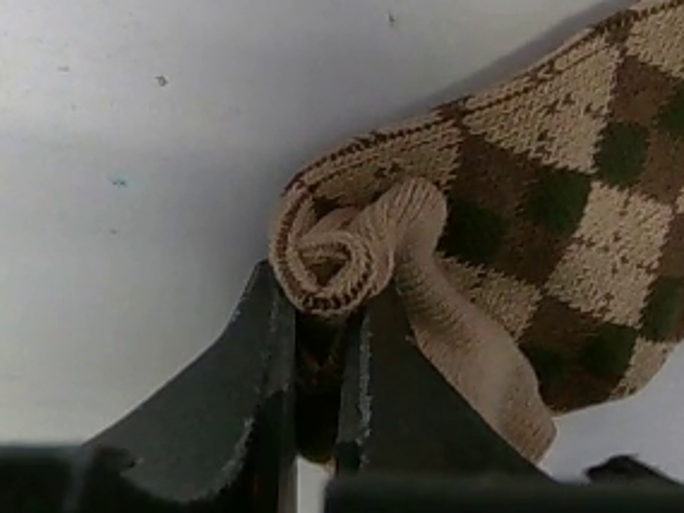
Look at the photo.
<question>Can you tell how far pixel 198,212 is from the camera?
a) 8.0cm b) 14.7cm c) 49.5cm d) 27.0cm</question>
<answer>b</answer>
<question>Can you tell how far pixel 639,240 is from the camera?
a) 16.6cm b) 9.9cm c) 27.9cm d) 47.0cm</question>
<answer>a</answer>
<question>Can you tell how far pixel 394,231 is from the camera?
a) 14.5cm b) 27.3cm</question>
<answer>a</answer>
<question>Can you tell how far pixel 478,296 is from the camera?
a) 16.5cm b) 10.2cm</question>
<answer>a</answer>
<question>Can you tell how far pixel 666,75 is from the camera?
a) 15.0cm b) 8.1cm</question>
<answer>a</answer>
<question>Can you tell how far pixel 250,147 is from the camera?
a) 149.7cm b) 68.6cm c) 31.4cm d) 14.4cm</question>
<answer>d</answer>
